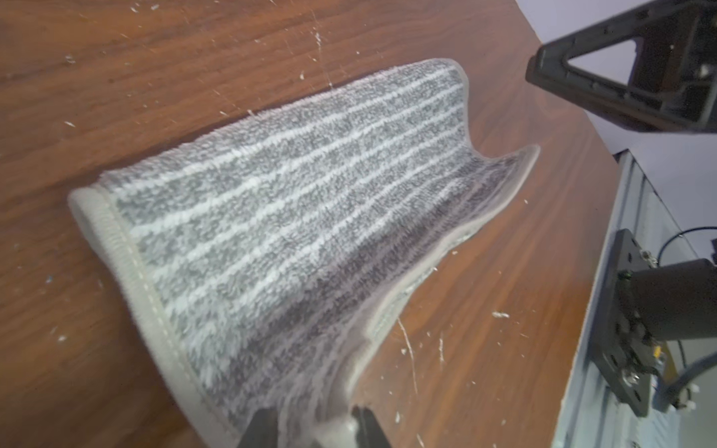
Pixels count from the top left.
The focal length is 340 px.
the spot at (112, 434) compared to the cloth at (298, 219), nearer:
The spot at (112, 434).
the spot at (2, 280) compared to the spot at (496, 267), nearer:
The spot at (2, 280).
the spot at (231, 34) compared to the spot at (523, 218), nearer:
The spot at (231, 34).
the spot at (525, 123) compared to the spot at (634, 213), nearer:
The spot at (525, 123).
measured distance the cloth at (298, 219) to the spot at (523, 218):
23.3 centimeters.
